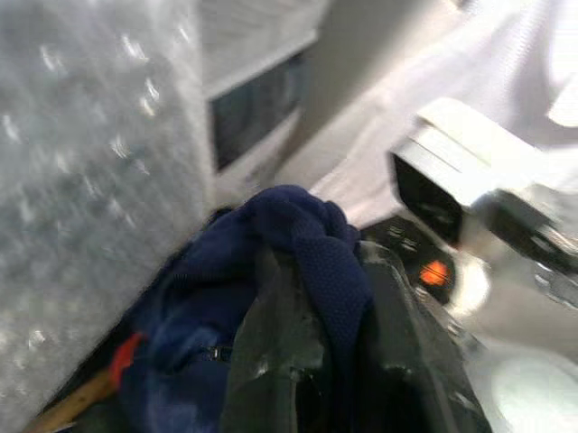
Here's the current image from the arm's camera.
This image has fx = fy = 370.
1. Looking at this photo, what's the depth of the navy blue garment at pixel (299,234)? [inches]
2.9
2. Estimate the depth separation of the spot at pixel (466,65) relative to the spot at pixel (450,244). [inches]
6.9
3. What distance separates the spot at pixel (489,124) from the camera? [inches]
4.7
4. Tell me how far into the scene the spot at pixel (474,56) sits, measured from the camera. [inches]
12.7
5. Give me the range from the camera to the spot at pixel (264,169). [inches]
16.0
